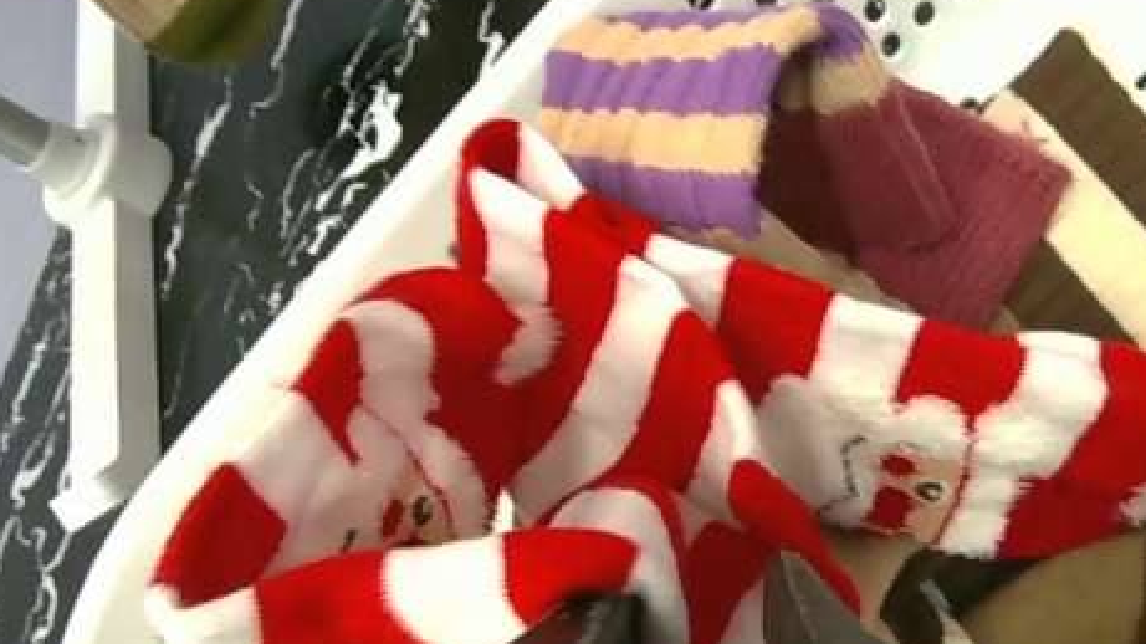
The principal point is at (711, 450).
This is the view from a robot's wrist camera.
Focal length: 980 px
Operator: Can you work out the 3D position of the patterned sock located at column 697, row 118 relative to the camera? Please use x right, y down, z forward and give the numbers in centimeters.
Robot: (-0.2, -5.8, 17.0)
